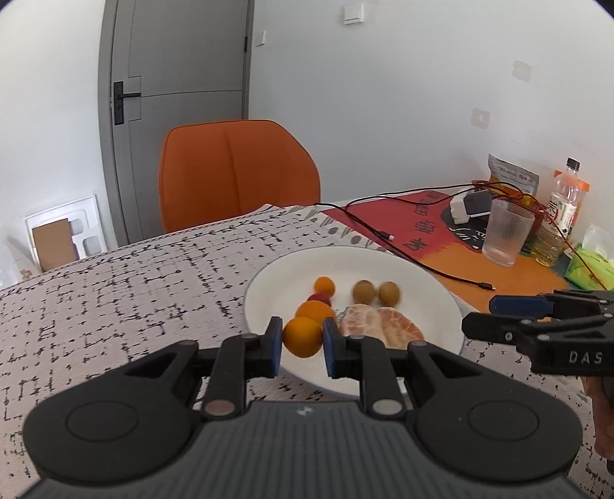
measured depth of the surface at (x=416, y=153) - 845 mm
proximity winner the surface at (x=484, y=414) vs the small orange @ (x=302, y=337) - the surface at (x=484, y=414)
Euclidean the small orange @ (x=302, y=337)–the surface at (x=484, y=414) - 91 mm
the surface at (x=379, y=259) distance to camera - 332 mm
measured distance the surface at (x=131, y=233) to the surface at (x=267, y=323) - 1551 mm
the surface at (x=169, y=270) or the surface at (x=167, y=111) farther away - the surface at (x=167, y=111)
